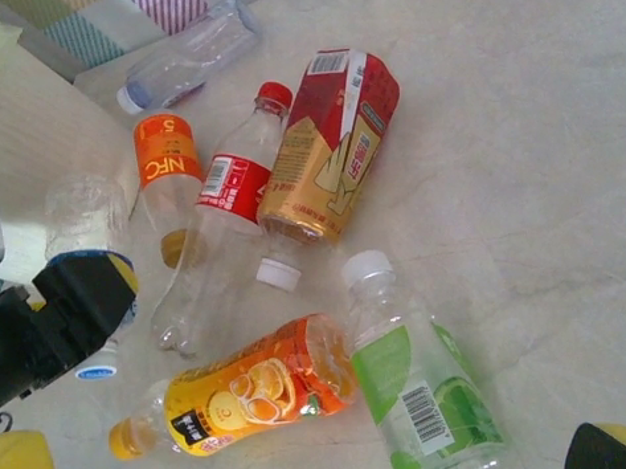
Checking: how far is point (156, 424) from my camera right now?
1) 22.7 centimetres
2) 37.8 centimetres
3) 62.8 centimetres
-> 2) 37.8 centimetres
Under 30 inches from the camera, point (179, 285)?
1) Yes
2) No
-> 1) Yes
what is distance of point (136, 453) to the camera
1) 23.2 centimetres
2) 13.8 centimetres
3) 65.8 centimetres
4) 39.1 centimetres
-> 4) 39.1 centimetres
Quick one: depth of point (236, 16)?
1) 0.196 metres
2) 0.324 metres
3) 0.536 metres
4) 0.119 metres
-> 3) 0.536 metres
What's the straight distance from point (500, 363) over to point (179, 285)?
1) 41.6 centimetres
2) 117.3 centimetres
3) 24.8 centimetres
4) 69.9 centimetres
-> 3) 24.8 centimetres
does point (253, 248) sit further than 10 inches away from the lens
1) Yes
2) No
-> 1) Yes
